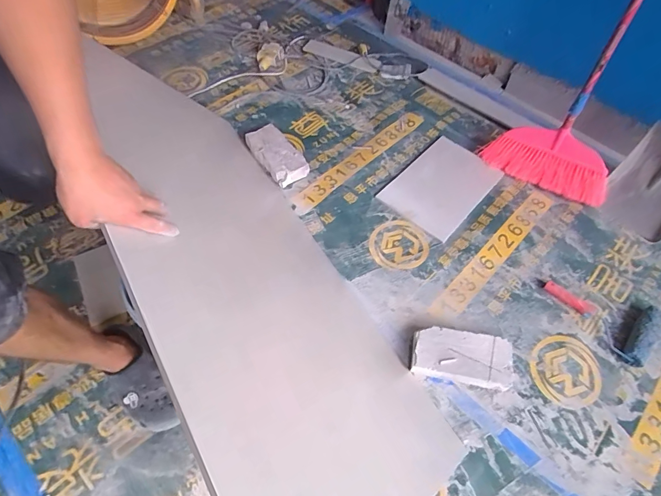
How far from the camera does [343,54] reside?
1.472 meters

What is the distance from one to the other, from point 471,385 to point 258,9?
5.207 feet

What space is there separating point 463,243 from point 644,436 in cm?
57.5

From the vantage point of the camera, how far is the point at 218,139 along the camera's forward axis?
1.201 metres

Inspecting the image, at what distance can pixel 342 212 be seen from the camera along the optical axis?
1.111m

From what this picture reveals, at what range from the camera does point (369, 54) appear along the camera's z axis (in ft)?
4.835

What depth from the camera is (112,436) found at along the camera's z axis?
831 mm

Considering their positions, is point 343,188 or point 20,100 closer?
point 20,100

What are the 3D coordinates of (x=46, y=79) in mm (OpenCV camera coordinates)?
(-272, -163, 409)

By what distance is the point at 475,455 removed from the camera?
31.54 inches

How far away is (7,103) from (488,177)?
42.56 inches

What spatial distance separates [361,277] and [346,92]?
707mm

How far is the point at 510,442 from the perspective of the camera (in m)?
0.810

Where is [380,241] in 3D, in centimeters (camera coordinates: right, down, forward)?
(13.6, -1.6, 106.7)

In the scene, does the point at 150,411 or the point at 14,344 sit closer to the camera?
the point at 14,344

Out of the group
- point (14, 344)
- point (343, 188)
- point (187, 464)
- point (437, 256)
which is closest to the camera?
point (14, 344)

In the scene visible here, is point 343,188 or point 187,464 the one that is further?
point 343,188

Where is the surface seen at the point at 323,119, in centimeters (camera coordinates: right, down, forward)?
(-1.8, -41.9, 131.1)

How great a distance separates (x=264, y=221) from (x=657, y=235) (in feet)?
3.564

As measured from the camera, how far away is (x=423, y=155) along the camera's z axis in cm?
122.1

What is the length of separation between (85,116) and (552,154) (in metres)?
1.108

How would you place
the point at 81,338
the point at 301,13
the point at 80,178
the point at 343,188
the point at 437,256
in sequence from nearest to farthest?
the point at 80,178
the point at 81,338
the point at 437,256
the point at 343,188
the point at 301,13

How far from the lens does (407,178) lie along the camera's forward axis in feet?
3.898
